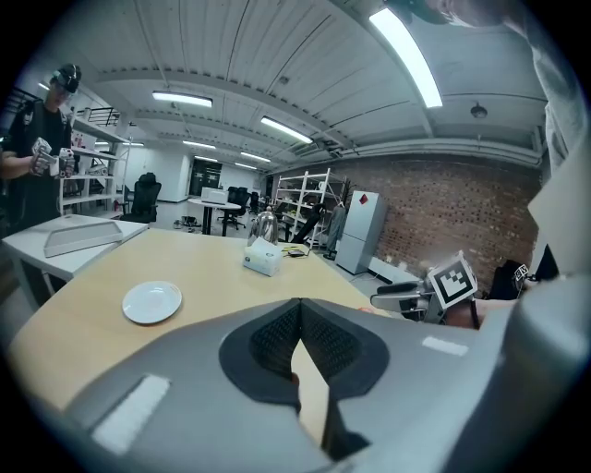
> If you stretched a string from the spot at pixel (201, 301) straight to the spot at pixel (234, 188), how long would it be?
4.21m
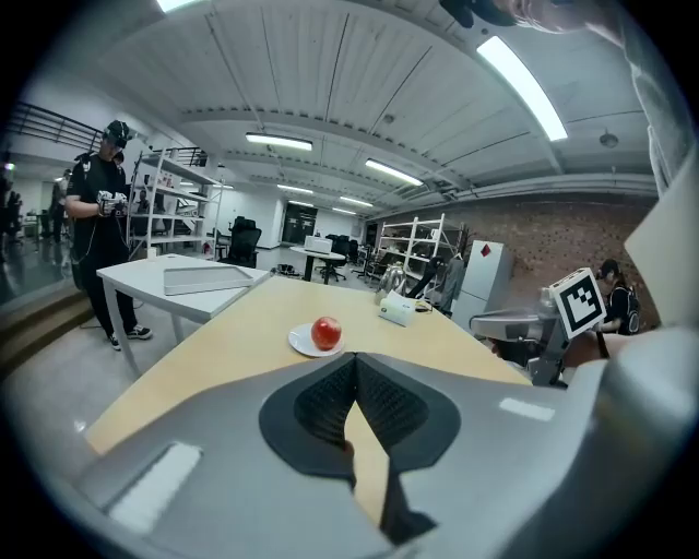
> If you stretched a string from the spot at pixel (277, 149) straight to the spot at pixel (474, 347), how long would it be?
4.54m
